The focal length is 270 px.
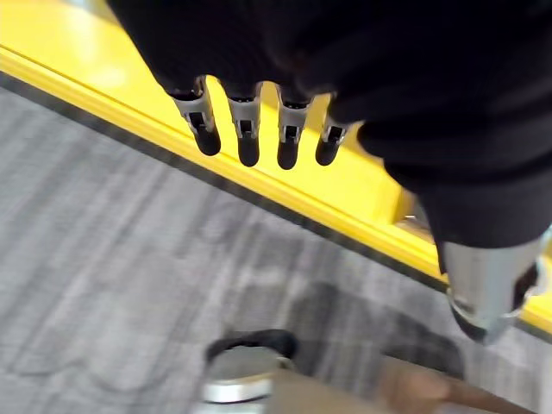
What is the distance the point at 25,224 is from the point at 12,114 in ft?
0.855

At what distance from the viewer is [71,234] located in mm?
539

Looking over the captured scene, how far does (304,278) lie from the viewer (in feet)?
2.035

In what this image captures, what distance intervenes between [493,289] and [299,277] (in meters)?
0.496

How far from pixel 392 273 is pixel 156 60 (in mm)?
690

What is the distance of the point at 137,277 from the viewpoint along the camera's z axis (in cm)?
54.6

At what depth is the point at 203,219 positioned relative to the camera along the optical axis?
60.9cm

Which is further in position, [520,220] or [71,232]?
[71,232]

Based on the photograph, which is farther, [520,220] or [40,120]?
[40,120]

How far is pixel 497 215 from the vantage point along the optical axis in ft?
0.209

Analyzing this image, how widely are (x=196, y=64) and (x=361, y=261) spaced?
642 millimetres

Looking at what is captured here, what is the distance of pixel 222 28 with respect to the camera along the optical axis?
0.189 ft

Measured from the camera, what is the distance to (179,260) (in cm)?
57.4

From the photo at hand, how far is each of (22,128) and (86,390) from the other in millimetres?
556

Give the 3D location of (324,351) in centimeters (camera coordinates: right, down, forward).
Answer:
(9.3, 28.2, 58.4)

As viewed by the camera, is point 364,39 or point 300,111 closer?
point 364,39

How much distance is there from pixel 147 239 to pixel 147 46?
1.866 ft

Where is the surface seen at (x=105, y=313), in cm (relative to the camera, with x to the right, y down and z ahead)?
(-33.8, 17.5, 51.5)

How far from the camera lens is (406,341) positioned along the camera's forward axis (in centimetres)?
62.7

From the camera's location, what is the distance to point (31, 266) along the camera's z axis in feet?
1.662

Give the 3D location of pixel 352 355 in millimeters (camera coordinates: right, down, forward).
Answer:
(155, 294, 591)

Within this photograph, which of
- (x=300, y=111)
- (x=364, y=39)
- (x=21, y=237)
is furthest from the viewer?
(x=21, y=237)

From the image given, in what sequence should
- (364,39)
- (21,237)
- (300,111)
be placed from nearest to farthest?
(364,39) → (300,111) → (21,237)
